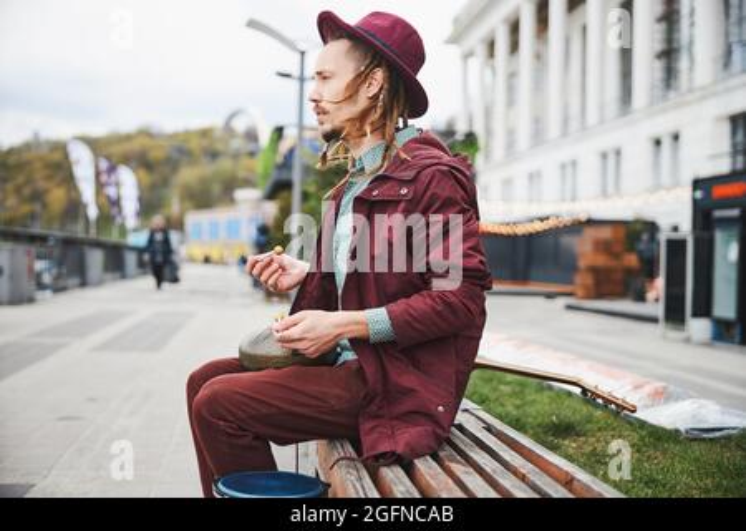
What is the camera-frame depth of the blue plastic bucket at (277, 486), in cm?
189.0
